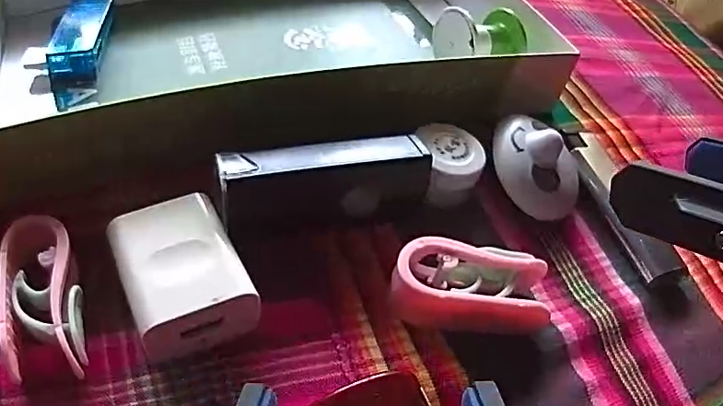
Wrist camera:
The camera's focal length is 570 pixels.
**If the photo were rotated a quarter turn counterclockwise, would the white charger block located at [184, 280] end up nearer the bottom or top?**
Bottom.

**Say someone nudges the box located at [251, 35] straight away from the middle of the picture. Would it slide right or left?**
Left.

